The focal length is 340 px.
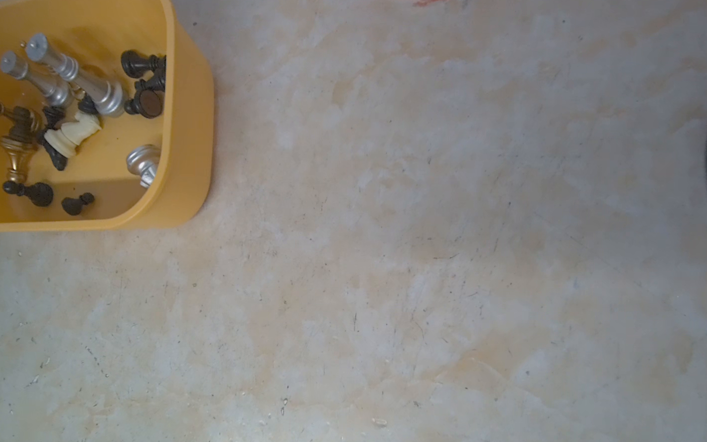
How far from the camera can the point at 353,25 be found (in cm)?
27.1

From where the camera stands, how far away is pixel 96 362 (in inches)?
10.61

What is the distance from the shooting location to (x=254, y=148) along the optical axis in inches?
10.70

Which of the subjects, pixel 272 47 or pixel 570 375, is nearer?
pixel 570 375

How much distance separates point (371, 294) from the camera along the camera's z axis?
0.769 ft

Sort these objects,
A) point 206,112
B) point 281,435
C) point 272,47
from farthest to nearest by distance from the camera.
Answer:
point 272,47 > point 206,112 > point 281,435

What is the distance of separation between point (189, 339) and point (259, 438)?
9.2 centimetres

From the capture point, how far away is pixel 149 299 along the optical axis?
0.269 m

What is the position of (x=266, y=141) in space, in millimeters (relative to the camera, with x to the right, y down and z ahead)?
(-69, -56, 270)

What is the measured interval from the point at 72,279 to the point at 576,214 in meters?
0.406

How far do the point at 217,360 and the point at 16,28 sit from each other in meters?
0.306

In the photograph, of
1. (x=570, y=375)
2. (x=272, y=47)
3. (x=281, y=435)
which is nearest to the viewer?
(x=570, y=375)

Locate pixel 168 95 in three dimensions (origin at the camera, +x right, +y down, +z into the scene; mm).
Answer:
(-118, -73, 217)

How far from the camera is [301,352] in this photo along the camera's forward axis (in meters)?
0.237

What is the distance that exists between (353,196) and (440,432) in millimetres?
162

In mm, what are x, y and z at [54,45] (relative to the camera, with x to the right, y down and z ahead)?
(-258, -139, 293)

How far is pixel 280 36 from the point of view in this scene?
28.3cm

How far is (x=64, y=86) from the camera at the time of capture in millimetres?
308

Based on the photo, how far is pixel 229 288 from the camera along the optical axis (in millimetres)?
256

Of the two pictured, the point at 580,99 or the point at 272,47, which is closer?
the point at 580,99

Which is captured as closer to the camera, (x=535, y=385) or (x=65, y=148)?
(x=535, y=385)

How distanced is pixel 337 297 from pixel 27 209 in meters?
0.313

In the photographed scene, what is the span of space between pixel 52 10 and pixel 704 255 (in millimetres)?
465
